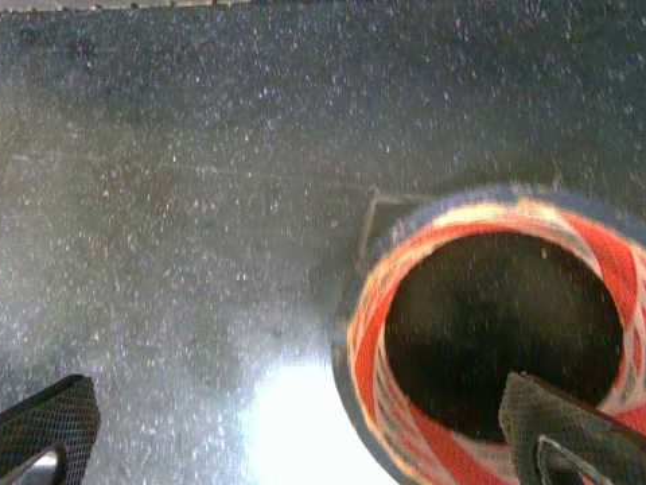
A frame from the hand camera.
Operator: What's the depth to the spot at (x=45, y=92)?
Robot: 0.250 m
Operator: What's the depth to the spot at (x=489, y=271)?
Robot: 0.161 m
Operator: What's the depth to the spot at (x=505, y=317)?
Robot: 0.158 m
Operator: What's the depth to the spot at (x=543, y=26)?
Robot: 0.165 m
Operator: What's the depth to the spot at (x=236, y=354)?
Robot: 0.191 m
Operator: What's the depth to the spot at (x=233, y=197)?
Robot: 0.200 m
